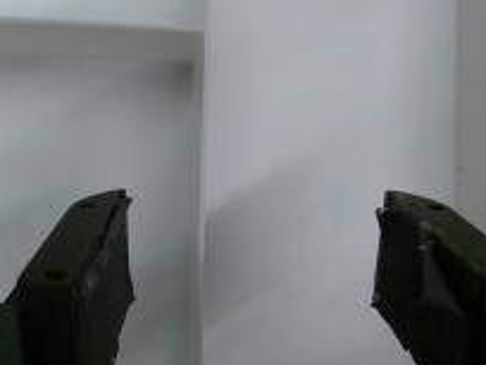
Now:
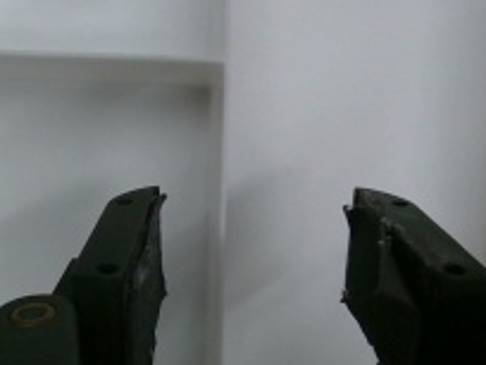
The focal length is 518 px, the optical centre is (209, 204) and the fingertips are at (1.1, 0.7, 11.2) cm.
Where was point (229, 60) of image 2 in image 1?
[210, 44]
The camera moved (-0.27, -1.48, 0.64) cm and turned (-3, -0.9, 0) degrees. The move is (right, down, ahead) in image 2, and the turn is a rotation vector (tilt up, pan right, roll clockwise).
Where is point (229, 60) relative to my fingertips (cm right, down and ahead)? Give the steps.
Match in image 1: (210, 44)
Lens distortion: small
With the camera's turn undone = (210, 44) rotated by (3, 0.9, 0) degrees = (218, 14)
Shift in y = 14 − 60 = -46 px
Pixels from centre = 14 − 204 = -190 px
Depth = (focal length × move down − pixels from centre × move ahead) ÷ shift = (518 × (-1.48) − (-190) × 0.64) ÷ (-46) = (-766.64 − (-121.6)) ÷ (-46) = -645.04 ÷ (-46) = 14.0 cm
Right of the camera = (x − centre x) × depth ÷ focal length = (229 − 209) × 14.0 ÷ 518 = 0.5 cm
Down from the camera = (y − centre y) × depth ÷ focal length = (60 − 204) × 14.0 ÷ 518 = -3.9 cm
From the fingertips = (right, down, depth) − fingertips = (0.5, -3.9, 14.0) − (1.1, 0.7, 11.2) = (-0.6, -4.6, 2.8) cm
Is that point where the fingertips would close? no
